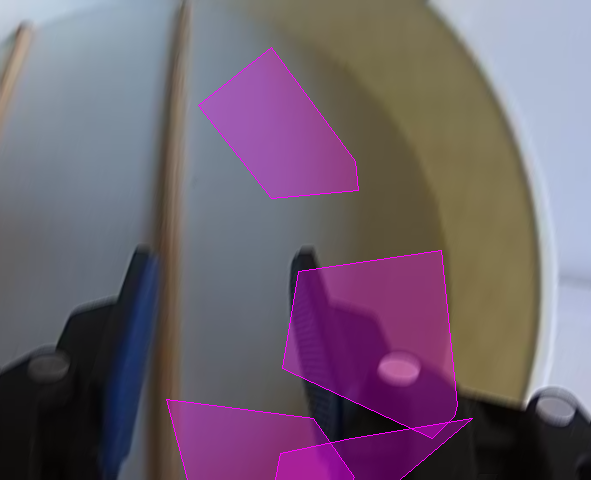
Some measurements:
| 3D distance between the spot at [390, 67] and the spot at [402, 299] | 8.1 centimetres |
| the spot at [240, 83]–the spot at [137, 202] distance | 6.3 centimetres |
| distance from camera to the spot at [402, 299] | 17.3 centimetres |
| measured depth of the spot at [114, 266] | 17.9 centimetres |
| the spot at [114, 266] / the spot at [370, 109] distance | 11.2 centimetres |
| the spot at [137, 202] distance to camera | 18.6 centimetres |
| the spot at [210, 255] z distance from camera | 17.9 centimetres |
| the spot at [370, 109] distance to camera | 19.6 centimetres |
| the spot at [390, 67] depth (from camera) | 18.0 centimetres |
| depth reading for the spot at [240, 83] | 20.2 centimetres |
